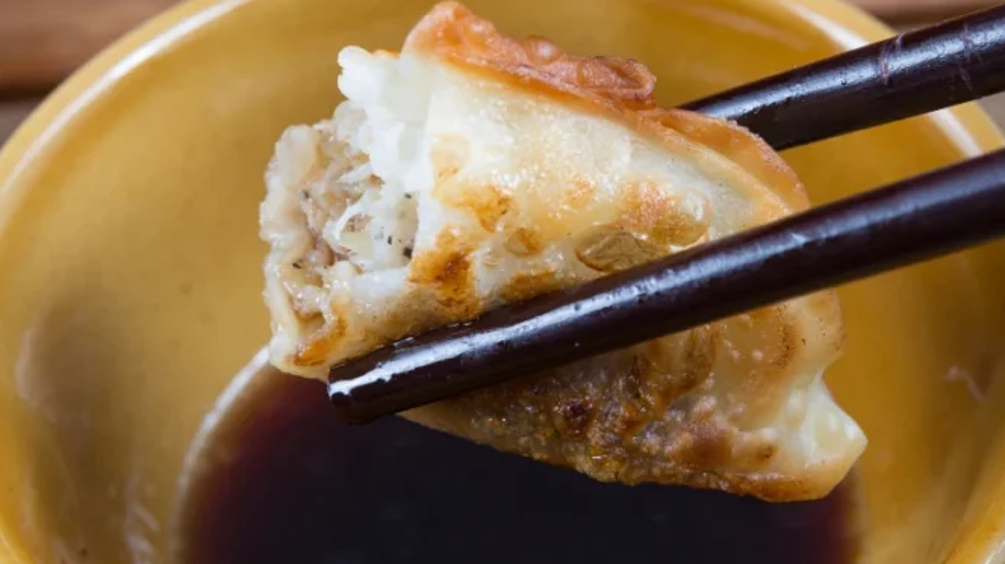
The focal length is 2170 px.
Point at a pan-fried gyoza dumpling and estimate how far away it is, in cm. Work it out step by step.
Location: (536, 221)
Endpoints: (294, 129), (861, 439)
Size in pixels = √((861 - 294)² + (439 - 129)²) = 646 px
Actual size ≈ 5.5 cm
Depth = focal length · actual size / size in pixels = 2170 · 5.5 / 646 = 18.5 cm
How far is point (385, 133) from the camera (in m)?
0.18
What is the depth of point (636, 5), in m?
0.23
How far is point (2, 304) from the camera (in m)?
0.20
